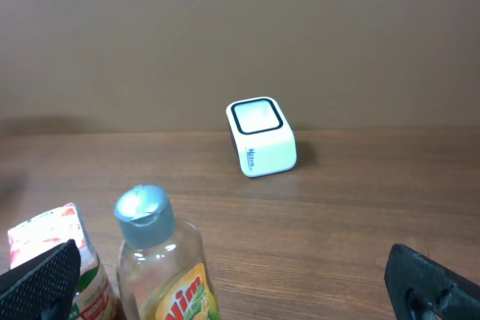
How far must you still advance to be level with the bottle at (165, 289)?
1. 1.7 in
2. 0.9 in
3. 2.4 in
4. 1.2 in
3

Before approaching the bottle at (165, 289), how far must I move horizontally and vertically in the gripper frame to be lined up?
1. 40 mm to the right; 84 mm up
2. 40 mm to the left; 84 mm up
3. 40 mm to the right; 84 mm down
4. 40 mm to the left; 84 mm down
4

